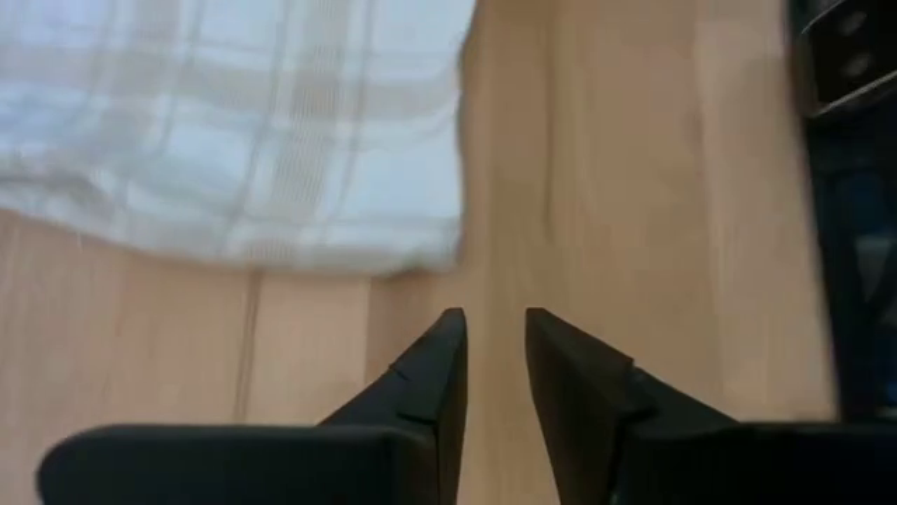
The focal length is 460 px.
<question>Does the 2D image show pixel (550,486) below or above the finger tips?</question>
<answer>Below.</answer>
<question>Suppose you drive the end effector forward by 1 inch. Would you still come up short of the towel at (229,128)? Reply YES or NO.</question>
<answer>YES.</answer>
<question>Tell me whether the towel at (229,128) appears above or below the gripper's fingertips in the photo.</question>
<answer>Above.</answer>
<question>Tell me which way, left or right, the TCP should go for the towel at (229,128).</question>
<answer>left</answer>
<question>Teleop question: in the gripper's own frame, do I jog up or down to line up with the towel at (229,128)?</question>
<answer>Up.</answer>
